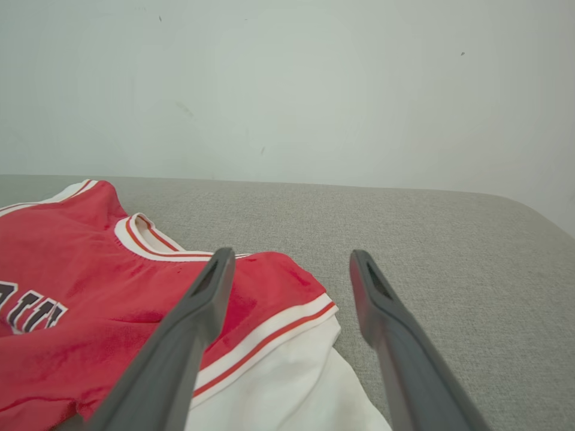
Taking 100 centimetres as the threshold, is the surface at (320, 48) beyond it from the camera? No
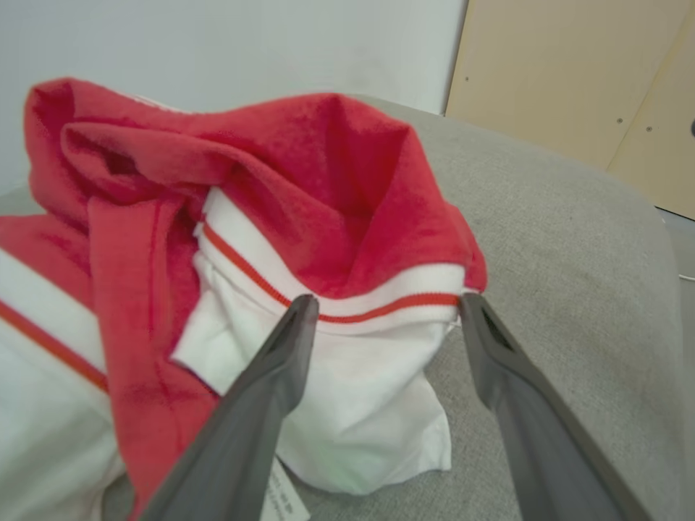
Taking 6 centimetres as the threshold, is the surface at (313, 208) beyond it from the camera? Yes
